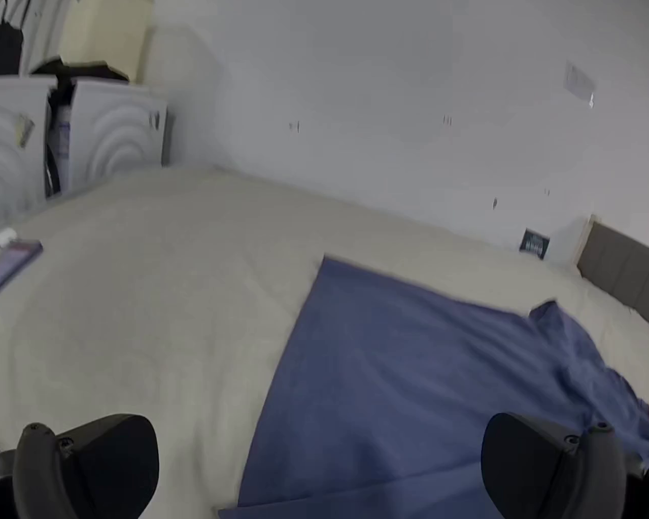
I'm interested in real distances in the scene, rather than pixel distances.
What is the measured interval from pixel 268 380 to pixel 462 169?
4.135ft

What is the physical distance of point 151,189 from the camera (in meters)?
0.697

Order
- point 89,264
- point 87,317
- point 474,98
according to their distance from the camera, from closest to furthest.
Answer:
1. point 87,317
2. point 89,264
3. point 474,98

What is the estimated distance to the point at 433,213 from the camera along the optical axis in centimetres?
125.9

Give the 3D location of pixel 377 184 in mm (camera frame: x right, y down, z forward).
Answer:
(235, -337, 1247)

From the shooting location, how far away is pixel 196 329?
28.5 cm

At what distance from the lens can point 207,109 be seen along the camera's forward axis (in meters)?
1.199

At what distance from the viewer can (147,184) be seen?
737mm

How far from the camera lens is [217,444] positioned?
7.02 inches

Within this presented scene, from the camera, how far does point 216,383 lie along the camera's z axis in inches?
9.05

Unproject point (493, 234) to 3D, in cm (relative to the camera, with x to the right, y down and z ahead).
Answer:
(82.4, -13.1, 125.2)

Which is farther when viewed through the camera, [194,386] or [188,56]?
[188,56]

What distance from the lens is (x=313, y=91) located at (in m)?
1.131

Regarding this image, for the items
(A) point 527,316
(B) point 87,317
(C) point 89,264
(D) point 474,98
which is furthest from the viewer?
(D) point 474,98

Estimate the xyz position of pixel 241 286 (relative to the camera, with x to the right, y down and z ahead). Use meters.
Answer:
(-0.113, 0.036, 0.379)

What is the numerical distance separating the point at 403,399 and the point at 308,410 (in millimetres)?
100

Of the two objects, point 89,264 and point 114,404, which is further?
point 89,264

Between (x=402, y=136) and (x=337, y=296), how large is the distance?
1013 mm

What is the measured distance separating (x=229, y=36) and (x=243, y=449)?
5.059 ft

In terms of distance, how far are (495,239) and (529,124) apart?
0.597 metres

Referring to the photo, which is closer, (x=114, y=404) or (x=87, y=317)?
(x=114, y=404)

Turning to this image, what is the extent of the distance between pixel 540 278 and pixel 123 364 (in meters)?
1.099

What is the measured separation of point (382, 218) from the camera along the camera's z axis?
967 mm
